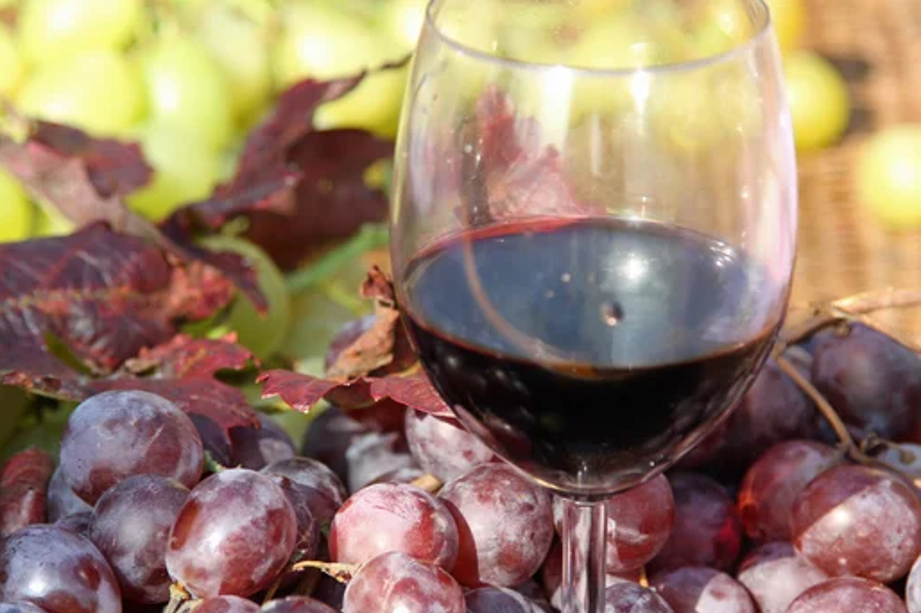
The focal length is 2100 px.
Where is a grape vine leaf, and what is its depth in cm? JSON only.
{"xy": [296, 180], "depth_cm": 43.5}
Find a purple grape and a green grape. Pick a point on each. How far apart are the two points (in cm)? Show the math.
Purple grape: pixel (128, 443), depth ≈ 32.8 cm
Green grape: pixel (86, 94), depth ≈ 44.5 cm
Difference across the image ≈ 7.5 cm
Depth difference = 44.5 - 32.8 = 11.7 cm
Distance = sqrt(difference across the image^2 + depth difference^2) = sqrt(7.5^2 + 11.7^2) = 13.9 cm
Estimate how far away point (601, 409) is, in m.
0.29
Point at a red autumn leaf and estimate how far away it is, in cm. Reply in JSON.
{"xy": [67, 180], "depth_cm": 42.3}
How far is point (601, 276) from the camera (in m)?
0.29
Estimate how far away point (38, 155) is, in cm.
42.6
